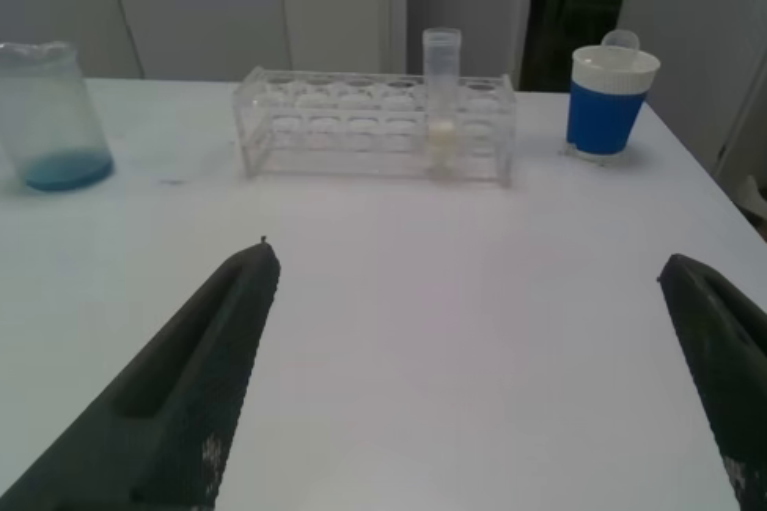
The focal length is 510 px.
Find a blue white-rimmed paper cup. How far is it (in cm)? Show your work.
Position in the image: (613, 68)
Endpoints: (573, 81), (638, 109)
Size in pixels = √((638 - 573)² + (109 - 81)²) = 71 px
Real size ≈ 6.5 cm
Depth = focal length · real size / size in pixels = 510 · 6.5 / 71 = 46.7 cm
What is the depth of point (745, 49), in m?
1.34
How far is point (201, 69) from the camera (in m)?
1.33
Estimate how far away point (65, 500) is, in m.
0.06
